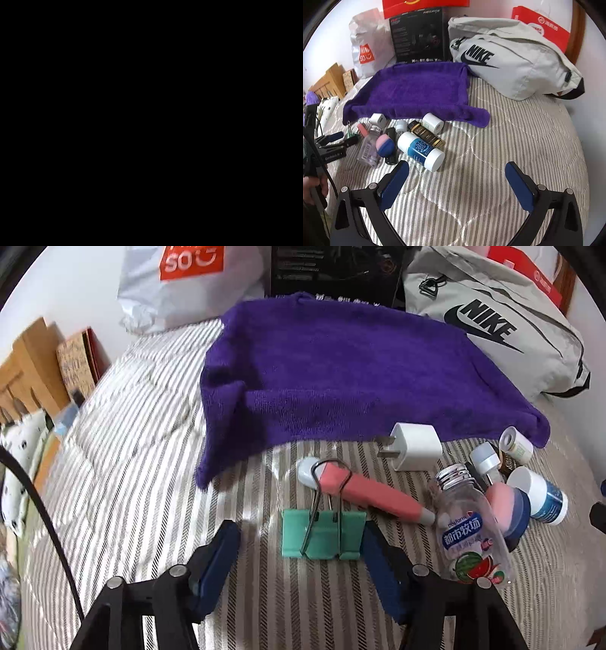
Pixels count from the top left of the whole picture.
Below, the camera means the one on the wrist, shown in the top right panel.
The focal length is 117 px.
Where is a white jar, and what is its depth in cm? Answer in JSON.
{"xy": [432, 122], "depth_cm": 20.3}
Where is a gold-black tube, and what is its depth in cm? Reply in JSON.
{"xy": [426, 135], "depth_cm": 20.7}
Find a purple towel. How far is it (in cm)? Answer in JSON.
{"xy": [416, 90], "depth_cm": 29.2}
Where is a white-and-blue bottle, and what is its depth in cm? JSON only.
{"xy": [422, 149], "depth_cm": 16.3}
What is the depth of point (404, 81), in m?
0.324
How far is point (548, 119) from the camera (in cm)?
24.5
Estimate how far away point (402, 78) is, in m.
0.337
